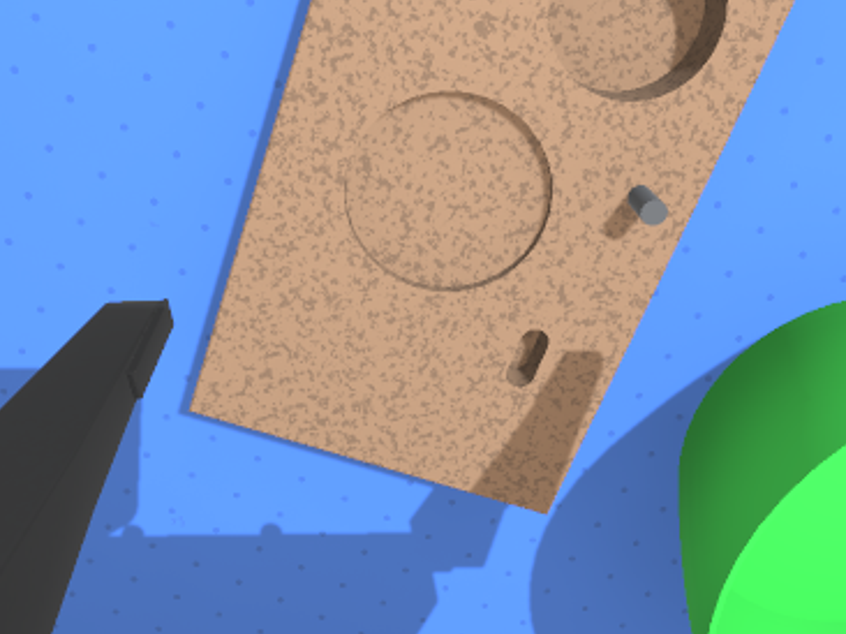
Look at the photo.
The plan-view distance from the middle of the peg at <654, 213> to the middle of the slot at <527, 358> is 4.3 cm.
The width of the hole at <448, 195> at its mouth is 4.3 cm.
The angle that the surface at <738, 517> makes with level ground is 83°.
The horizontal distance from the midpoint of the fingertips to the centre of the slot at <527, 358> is 4.2 cm.
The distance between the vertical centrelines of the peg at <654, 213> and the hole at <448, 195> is 4.0 cm.
